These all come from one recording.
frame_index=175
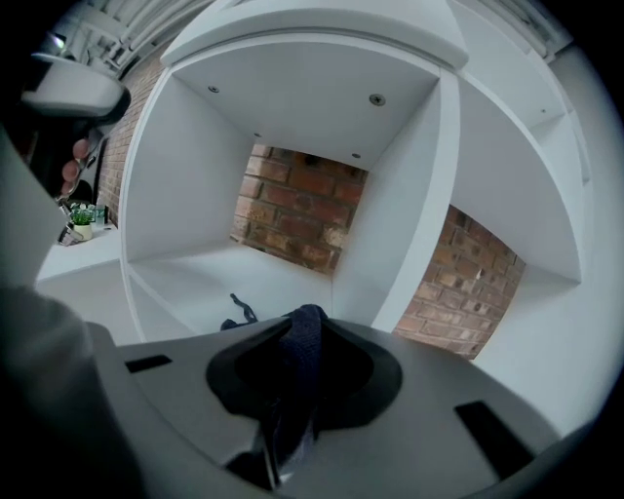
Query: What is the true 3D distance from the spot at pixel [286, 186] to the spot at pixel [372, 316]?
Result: 36.2 cm.
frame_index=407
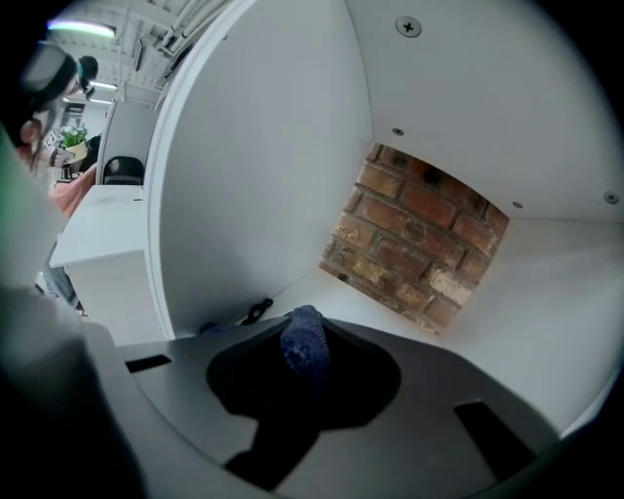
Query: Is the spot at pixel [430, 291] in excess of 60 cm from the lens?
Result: No.
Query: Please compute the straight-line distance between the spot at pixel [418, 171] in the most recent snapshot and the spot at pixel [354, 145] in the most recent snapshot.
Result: 18.7 cm.
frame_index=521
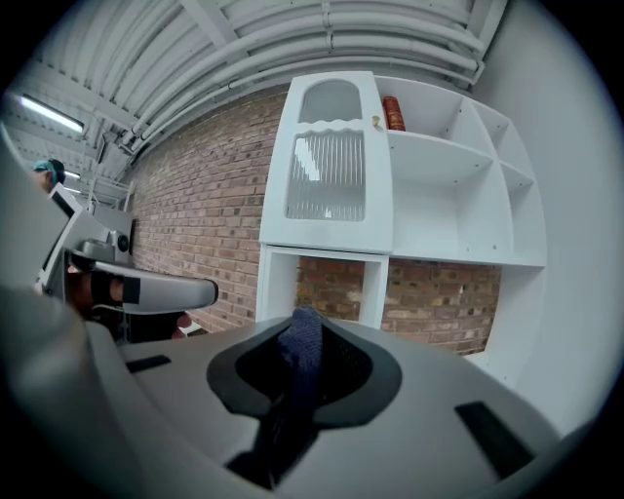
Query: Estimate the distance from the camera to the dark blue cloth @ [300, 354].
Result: 6.7 cm.
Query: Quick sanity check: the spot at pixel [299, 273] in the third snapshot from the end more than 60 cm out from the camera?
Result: No.
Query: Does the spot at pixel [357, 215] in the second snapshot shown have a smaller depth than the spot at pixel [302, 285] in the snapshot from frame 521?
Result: Yes.
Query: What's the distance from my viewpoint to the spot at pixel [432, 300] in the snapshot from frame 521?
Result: 50.8 cm.
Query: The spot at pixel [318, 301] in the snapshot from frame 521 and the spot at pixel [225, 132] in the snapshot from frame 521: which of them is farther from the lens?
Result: The spot at pixel [225, 132] in the snapshot from frame 521.
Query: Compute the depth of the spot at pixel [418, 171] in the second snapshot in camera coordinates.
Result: 22.7 cm.
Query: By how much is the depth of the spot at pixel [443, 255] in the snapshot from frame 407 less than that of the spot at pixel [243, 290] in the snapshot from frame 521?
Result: 46.6 cm.
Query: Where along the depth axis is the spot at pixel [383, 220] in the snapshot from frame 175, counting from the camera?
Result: 11.0 cm.
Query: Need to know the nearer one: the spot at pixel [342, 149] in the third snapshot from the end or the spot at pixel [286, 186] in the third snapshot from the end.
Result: The spot at pixel [342, 149] in the third snapshot from the end.
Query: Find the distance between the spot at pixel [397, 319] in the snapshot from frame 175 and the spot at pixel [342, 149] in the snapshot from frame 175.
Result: 24.1 cm.
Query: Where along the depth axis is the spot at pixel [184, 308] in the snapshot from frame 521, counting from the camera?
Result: 9.0 cm.
